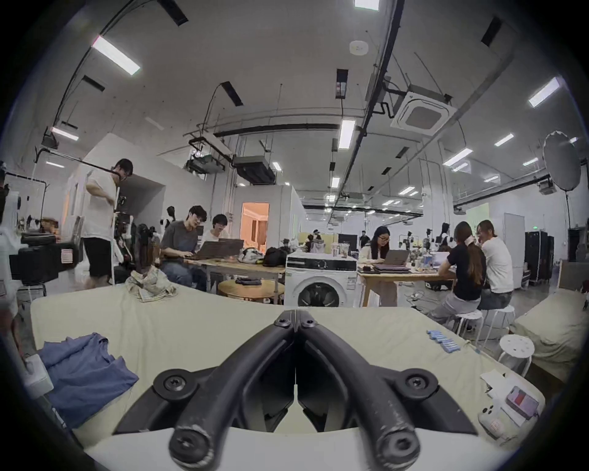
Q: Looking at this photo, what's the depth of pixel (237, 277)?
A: 2.13 m
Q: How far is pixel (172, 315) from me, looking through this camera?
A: 0.64 m
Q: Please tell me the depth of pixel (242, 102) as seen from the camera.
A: 4.35 m
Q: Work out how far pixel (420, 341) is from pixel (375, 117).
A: 6.26 m
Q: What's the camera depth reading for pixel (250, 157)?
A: 5.13 m
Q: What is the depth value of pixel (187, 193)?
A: 5.01 m
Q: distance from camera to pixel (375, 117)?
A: 4.49 m
